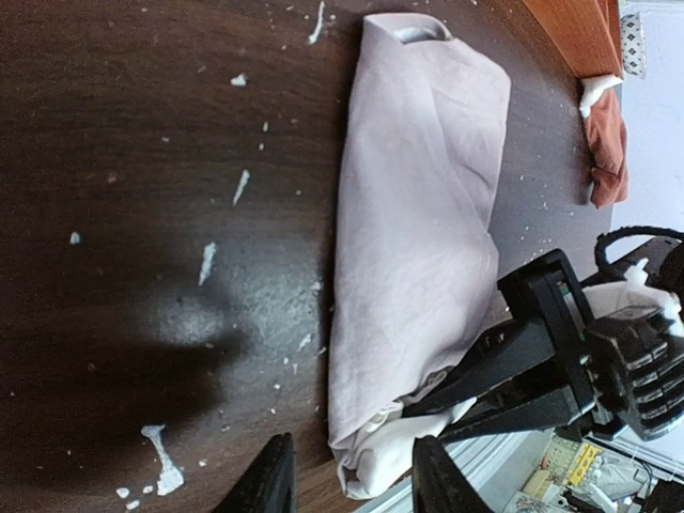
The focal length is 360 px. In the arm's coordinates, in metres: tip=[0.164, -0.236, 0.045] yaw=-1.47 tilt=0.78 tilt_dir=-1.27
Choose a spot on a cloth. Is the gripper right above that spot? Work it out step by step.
Cloth: at (417, 262)
Spot straight below the gripper: (280, 392)
Error right in the picture ≈ 0.052 m
Error up in the picture ≈ 0.040 m
Picture right, in the arm's axes = (cos(yaw), sin(yaw)) = (cos(-1.47), sin(-1.47)) = (0.101, -0.995)
Picture up, in the arm's axes = (-sin(yaw), cos(yaw)) = (0.995, 0.101)
Move = error right × picture right + error up × picture up = 0.052 × (0.101, -0.995) + 0.040 × (0.995, 0.101) = (0.045, -0.048) m
New position = tip + move = (0.164, -0.236) + (0.045, -0.048) = (0.209, -0.284) m
Length of the move = √(0.045² + (-0.048)²) = 0.066 m
Lined up (within 0.02 m)? 0.066 ≥ 0.02, so no
